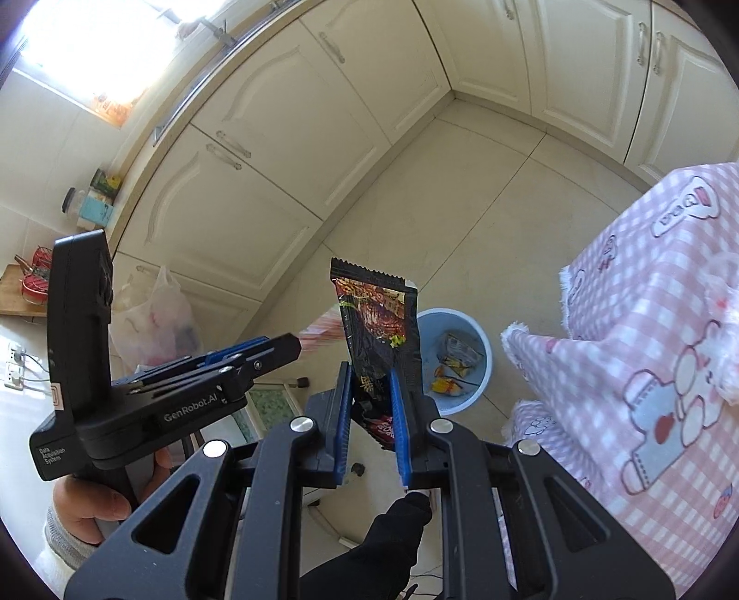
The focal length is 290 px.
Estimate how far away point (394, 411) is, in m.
0.096
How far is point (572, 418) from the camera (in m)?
0.193
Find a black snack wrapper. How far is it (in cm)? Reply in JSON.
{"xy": [378, 307], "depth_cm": 13.5}
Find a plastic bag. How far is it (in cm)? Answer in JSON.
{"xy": [152, 323], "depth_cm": 67.9}
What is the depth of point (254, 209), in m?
0.857
